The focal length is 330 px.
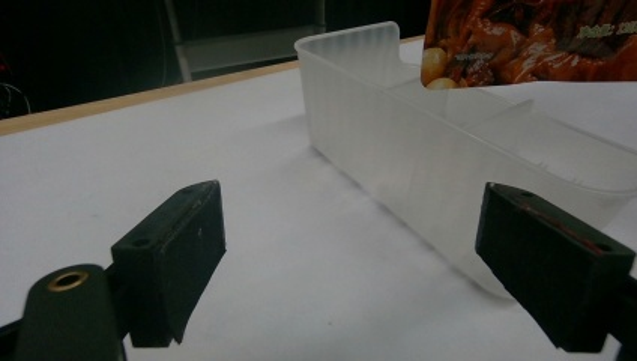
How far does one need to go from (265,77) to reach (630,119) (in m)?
0.45

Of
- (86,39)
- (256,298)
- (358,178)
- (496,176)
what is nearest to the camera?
(496,176)

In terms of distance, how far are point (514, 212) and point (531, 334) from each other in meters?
0.14

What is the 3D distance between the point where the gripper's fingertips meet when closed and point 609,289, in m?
0.07

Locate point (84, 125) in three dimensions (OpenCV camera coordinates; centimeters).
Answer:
(-25.5, -5.9, 35.4)

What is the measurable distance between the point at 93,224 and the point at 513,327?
0.29 metres

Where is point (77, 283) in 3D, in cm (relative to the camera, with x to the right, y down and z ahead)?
(-4.3, 1.8, 5.7)

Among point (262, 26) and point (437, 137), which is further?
point (262, 26)

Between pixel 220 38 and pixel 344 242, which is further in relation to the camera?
pixel 220 38

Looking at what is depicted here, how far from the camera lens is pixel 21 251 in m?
0.22

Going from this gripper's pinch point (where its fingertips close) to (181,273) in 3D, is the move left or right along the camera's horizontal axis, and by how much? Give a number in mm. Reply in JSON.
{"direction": "left", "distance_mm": 40}

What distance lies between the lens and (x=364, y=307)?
0.19 metres

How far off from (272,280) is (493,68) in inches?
8.36

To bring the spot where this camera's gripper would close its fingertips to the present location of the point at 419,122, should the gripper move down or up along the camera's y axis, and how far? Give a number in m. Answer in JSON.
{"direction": "up", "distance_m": 0.039}

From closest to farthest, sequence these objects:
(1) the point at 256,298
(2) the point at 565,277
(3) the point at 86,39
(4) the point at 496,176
(2) the point at 565,277 < (4) the point at 496,176 < (1) the point at 256,298 < (3) the point at 86,39

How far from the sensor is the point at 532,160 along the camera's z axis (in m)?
0.25

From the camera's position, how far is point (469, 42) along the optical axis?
0.22m

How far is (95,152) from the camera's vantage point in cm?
31.4

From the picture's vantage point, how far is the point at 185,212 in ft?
0.25

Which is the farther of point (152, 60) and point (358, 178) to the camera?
point (152, 60)

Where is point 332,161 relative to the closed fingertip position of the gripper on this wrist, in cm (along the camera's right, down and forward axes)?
(0.3, -2.3, 18.2)

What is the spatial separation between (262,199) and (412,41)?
46.6 cm

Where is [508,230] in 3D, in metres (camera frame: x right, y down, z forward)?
(0.053, 0.014, 0.090)

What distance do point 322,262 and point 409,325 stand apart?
0.07 metres

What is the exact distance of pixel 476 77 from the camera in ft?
0.77

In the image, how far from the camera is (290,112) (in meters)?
0.38

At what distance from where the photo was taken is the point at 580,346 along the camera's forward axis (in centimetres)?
7.1
